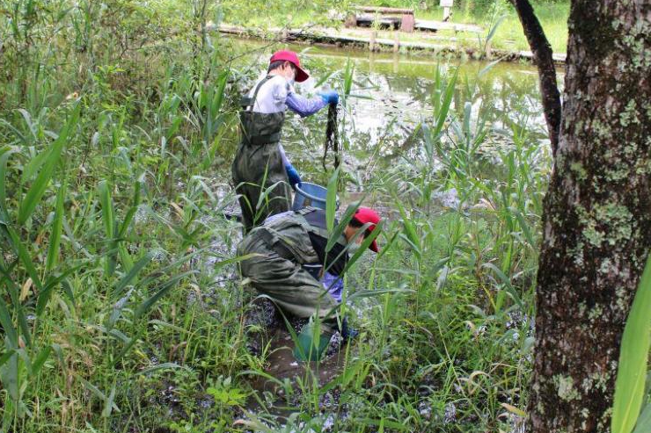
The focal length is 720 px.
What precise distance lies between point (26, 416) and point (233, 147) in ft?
16.1

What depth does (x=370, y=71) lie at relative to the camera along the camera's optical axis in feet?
43.6

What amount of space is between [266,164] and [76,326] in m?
2.43

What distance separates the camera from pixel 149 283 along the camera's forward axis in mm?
3090

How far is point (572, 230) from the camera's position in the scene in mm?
1757

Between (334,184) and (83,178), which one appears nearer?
(334,184)

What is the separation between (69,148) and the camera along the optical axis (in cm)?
410

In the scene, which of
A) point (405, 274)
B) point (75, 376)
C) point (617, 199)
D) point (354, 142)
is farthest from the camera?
point (354, 142)

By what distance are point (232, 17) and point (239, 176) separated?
8.64ft

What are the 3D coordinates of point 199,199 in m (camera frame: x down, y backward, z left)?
(-0.09, -3.94, 0.69)

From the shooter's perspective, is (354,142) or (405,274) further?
(354,142)

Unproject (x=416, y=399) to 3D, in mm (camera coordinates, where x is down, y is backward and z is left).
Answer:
(847, -3355, -421)

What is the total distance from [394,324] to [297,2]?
467 centimetres

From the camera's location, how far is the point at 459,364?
12.0 feet

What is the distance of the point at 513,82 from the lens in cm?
1302

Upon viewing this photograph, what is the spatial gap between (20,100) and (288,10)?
3.39m

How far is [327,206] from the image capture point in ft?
9.27

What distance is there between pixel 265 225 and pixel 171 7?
353 cm

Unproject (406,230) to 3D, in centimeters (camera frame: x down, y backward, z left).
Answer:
(7, -341, -38)

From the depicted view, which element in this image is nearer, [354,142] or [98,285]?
[98,285]

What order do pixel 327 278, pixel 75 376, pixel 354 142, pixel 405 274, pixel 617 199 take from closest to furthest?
pixel 617 199 → pixel 75 376 → pixel 405 274 → pixel 327 278 → pixel 354 142

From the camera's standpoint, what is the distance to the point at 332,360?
3924 millimetres

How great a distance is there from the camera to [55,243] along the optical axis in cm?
235
